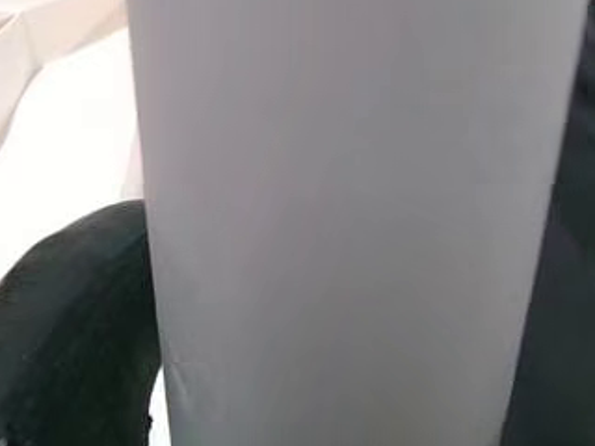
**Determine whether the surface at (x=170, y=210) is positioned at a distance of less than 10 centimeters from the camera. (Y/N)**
Y

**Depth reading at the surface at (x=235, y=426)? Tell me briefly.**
Looks like 7.9 centimeters.

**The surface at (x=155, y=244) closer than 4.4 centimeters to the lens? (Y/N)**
N

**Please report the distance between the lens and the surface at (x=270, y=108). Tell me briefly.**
Close to 6.0 centimeters.

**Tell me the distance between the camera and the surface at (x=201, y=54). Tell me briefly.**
Close to 6.1 centimeters.

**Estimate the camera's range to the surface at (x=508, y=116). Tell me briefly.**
Roughly 6.1 centimeters.

